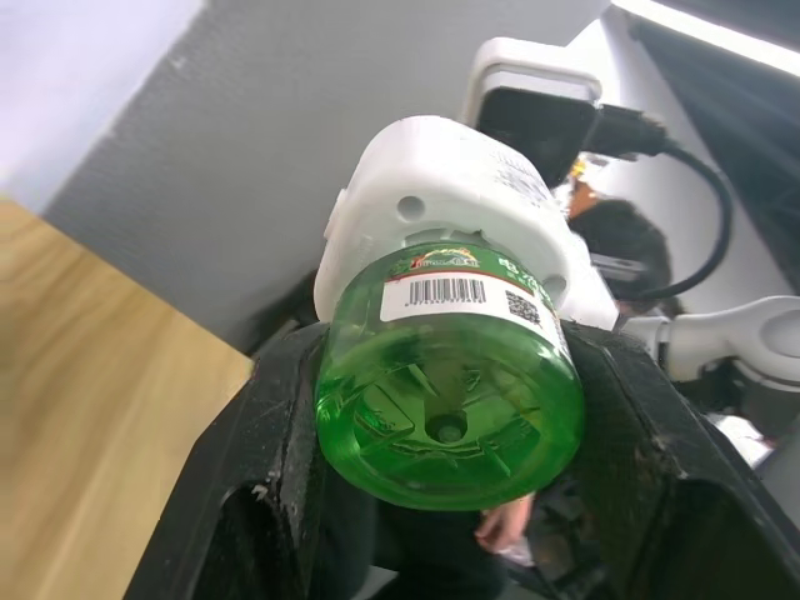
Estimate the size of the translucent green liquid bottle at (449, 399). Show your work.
Actual size ≈ 4.8 cm
Edge pixels: (449, 243), (449, 509)
Size in pixels = 509 − 243 = 266 px
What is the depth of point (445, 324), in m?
0.070
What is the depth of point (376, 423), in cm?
8.0
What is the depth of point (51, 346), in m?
0.381
